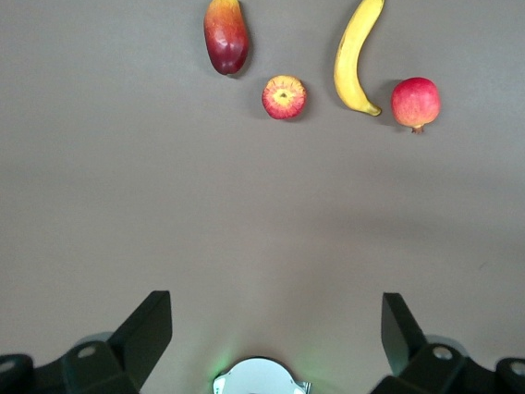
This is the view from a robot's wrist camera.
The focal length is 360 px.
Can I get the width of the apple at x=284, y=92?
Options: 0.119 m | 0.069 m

0.069 m

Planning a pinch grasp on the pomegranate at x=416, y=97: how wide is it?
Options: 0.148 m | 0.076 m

0.076 m

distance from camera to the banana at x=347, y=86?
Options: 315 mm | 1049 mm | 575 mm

575 mm

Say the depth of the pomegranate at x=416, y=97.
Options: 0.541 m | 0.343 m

0.541 m

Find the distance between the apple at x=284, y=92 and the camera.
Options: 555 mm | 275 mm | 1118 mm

555 mm

